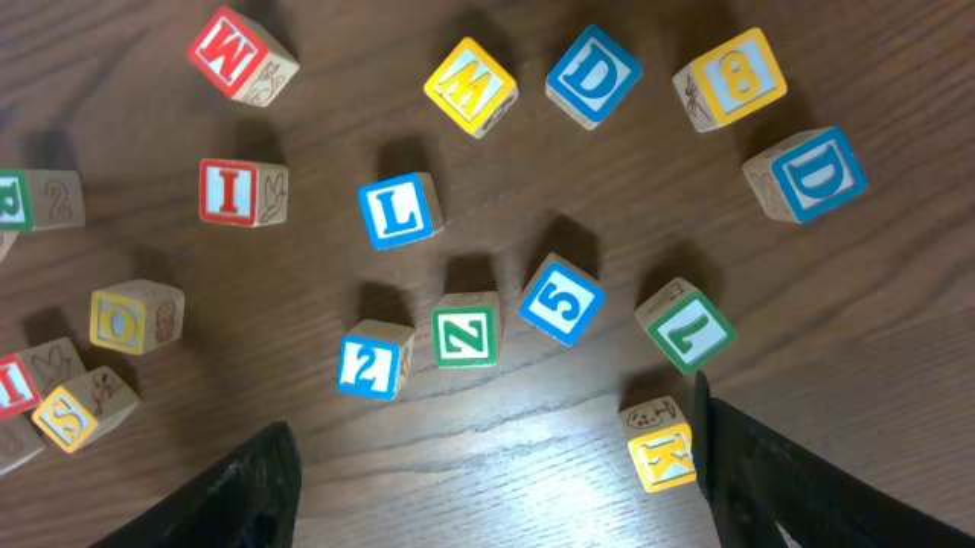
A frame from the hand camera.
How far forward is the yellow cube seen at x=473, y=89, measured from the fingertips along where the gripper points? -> The forward distance from the fingertips along the gripper's pointing direction to the yellow cube seen at x=473, y=89 is 15.5 centimetres.
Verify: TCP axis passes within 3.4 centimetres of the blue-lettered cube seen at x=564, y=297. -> no
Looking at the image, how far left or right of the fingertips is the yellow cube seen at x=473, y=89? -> Relative to the jaws, the side-to-side position of the yellow cube seen at x=473, y=89 is 0.5 centimetres left.
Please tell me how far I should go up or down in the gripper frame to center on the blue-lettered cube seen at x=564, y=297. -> The up/down move of the end effector in its own frame that lines it up with the blue-lettered cube seen at x=564, y=297 is 3.3 centimetres down.
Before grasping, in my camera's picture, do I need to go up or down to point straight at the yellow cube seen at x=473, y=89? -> Pointing the TCP at the yellow cube seen at x=473, y=89 means moving it in the image up.
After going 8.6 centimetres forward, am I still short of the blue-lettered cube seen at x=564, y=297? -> yes
